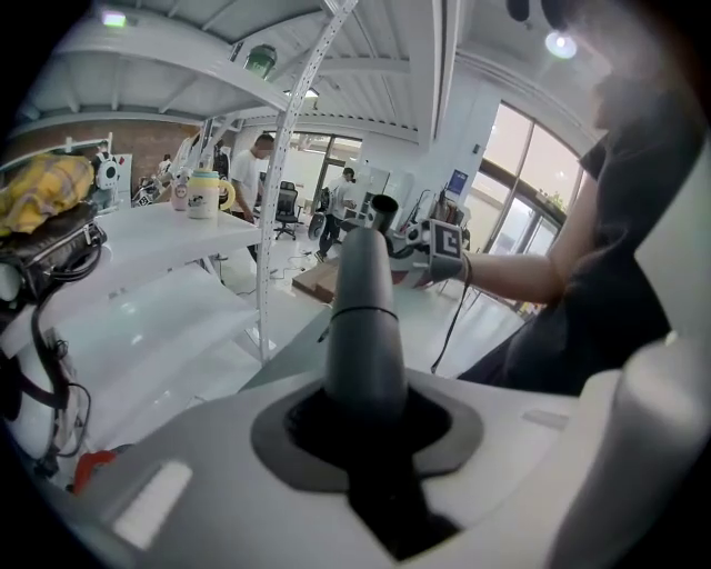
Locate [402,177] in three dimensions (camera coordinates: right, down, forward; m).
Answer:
(0.810, -2.078, 2.873)

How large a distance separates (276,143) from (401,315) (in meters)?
1.784

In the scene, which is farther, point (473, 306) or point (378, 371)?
point (473, 306)

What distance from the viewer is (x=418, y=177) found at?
293.7cm

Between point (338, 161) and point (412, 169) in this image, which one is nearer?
point (412, 169)

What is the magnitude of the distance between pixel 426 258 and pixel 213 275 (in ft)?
3.415

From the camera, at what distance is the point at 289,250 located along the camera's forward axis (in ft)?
9.404

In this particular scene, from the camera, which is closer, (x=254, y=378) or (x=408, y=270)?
(x=408, y=270)

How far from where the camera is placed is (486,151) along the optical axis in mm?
2432

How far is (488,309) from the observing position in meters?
2.982

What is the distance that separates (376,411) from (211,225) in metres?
0.641

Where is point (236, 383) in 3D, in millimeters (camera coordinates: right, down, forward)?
(-700, 562, 726)

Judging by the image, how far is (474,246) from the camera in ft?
10.914

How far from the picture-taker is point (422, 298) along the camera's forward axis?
235.7 centimetres

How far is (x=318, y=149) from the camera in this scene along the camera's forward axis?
345.1cm

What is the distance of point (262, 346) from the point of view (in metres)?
0.804

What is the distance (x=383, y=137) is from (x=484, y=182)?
2.362m

